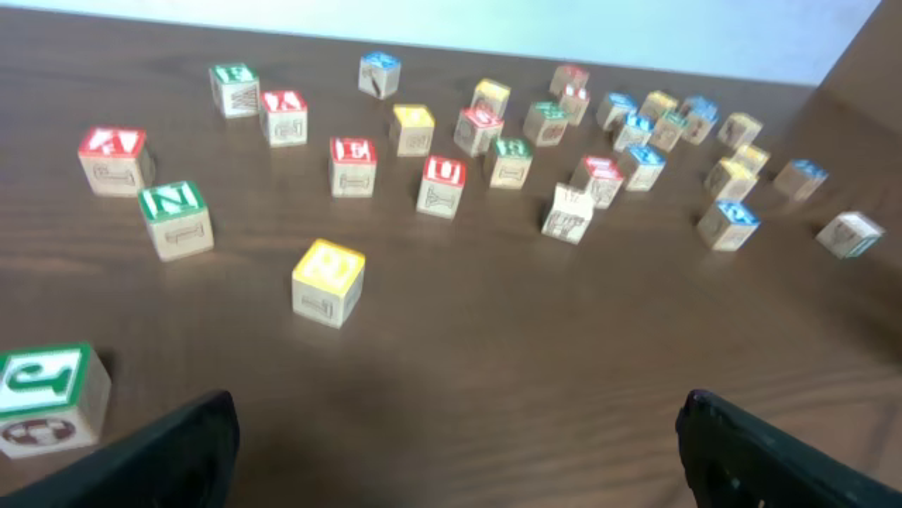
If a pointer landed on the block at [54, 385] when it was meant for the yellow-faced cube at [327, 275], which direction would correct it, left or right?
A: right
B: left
A
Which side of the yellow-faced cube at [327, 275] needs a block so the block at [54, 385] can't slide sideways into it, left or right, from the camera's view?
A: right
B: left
B
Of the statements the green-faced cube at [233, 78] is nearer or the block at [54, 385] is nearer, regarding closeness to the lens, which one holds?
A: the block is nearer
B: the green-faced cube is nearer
A
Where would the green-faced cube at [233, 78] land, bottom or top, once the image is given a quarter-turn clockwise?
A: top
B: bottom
A
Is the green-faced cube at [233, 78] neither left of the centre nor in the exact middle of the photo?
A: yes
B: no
B
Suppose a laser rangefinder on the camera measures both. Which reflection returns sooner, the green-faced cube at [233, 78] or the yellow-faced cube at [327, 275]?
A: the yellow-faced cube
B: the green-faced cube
A
